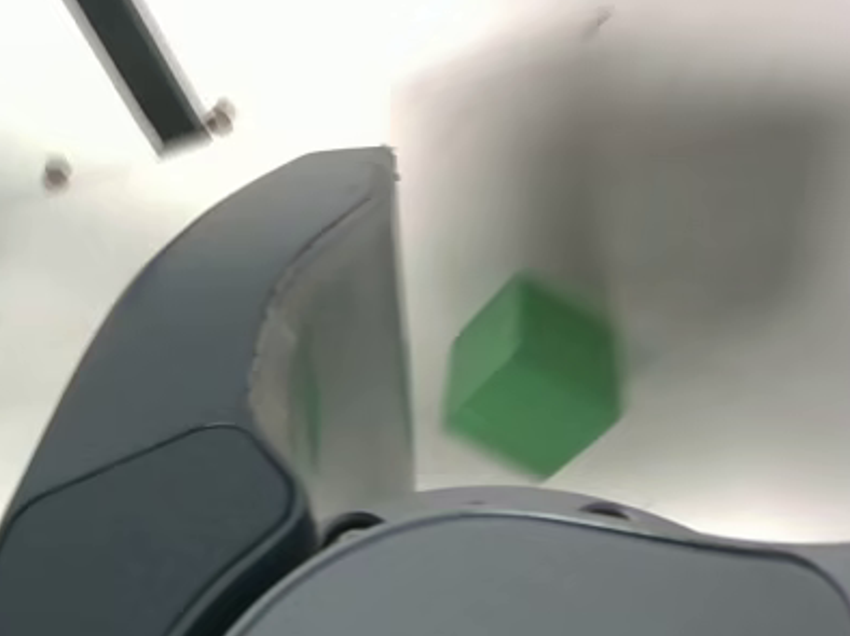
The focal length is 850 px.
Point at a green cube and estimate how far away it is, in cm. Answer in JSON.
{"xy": [531, 367], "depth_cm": 24.0}
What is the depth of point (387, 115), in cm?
24.5
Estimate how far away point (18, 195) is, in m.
0.28
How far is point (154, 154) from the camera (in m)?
0.27
